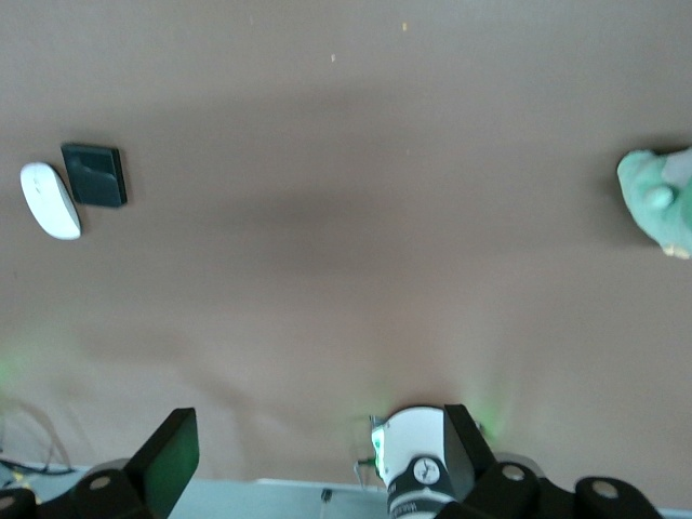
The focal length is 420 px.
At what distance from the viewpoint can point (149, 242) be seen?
2.040 ft

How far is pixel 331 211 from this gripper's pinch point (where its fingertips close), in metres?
0.41

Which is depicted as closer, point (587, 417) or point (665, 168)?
point (665, 168)

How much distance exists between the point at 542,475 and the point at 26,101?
0.69 m

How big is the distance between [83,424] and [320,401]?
0.53 metres

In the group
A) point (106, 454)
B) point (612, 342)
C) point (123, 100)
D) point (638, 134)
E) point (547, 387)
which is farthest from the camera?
point (106, 454)

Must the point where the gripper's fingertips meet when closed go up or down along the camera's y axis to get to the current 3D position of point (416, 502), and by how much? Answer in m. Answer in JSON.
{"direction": "down", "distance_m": 0.282}

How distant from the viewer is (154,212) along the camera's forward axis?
59.5cm

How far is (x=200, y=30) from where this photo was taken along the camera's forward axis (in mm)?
470

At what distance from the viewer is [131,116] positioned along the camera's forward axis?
530 millimetres

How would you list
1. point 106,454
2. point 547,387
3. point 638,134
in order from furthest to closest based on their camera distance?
point 106,454 → point 547,387 → point 638,134

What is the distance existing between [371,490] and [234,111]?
2.458 feet

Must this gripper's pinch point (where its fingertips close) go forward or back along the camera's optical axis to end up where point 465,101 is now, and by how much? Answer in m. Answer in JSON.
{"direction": "forward", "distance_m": 0.306}

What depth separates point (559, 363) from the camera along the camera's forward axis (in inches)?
24.74

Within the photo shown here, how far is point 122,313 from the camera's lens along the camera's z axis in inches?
27.45

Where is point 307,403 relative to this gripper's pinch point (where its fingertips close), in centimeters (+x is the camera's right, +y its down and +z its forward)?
(-6.2, 19.4, 57.9)

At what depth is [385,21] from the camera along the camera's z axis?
442 millimetres

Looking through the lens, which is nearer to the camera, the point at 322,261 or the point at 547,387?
the point at 322,261

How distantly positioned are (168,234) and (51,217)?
0.17 metres

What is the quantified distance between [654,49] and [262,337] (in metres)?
0.62

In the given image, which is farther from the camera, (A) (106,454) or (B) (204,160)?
(A) (106,454)

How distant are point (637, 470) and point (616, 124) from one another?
60.6 centimetres

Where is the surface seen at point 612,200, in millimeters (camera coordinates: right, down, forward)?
(319, -73, 501)

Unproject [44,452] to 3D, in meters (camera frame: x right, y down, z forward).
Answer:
(-0.684, 0.431, 0.934)

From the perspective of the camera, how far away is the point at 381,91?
18.78 inches

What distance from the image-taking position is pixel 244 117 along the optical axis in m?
0.51

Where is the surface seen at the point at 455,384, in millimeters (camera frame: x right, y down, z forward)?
(174, 199, 675)
